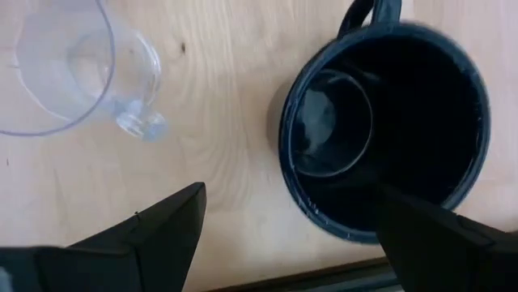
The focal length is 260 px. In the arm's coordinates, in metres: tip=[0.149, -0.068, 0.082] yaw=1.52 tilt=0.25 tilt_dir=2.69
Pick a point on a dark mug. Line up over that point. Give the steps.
Dark mug: at (380, 120)
Where the gripper would land: (282, 187)
Error right in the picture ≈ 0.088 m
Error up in the picture ≈ 0.027 m
Picture right, in the arm's axes = (cos(yaw), sin(yaw)) = (cos(1.52), sin(1.52)) = (0.051, 0.999)
Picture up, in the arm's axes = (-sin(yaw), cos(yaw)) = (-0.999, 0.051)
Move = error right × picture right + error up × picture up = 0.088 × (0.051, 0.999) + 0.027 × (-0.999, 0.051) = (-0.022, 0.089) m
New position = tip + move = (0.149, -0.068) + (-0.022, 0.089) = (0.127, 0.021) m
Length of the move = √((-0.022)² + 0.089²) = 0.092 m
Lined up before the move (within 0.02 m)? 0.092 ≥ 0.02, so no
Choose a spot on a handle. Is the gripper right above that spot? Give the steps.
Handle: at (391, 11)
Where the gripper would land: (282, 187)
Error right in the picture ≈ 0.050 m
Error up in the picture ≈ 0.078 m
Picture right, in the arm's axes = (cos(yaw), sin(yaw)) = (cos(1.52), sin(1.52)) = (0.051, 0.999)
Picture up, in the arm's axes = (-sin(yaw), cos(yaw)) = (-0.999, 0.051)
Move = error right × picture right + error up × picture up = 0.050 × (0.051, 0.999) + 0.078 × (-0.999, 0.051) = (-0.075, 0.054) m
New position = tip + move = (0.149, -0.068) + (-0.075, 0.054) = (0.074, -0.014) m
Length of the move = √((-0.075)² + 0.054²) = 0.092 m
Lined up (within 0.02 m)? 0.092 ≥ 0.02, so no
